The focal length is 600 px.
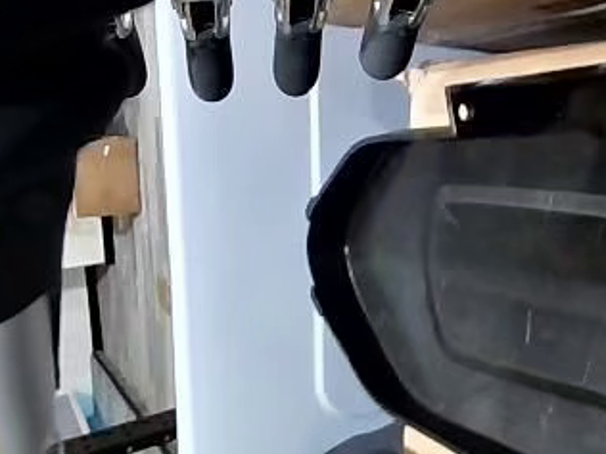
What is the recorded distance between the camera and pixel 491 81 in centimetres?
24.4

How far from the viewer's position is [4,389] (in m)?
0.07

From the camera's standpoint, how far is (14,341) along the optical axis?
6.9 cm

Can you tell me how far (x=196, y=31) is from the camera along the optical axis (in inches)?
5.99

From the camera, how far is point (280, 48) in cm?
16.7

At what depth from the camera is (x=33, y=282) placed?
0.07 metres

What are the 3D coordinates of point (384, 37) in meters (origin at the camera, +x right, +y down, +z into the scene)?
(0.021, -0.049, 0.154)

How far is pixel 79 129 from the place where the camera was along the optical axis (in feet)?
0.20

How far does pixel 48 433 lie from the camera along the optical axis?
81 mm

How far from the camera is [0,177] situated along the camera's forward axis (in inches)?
2.22
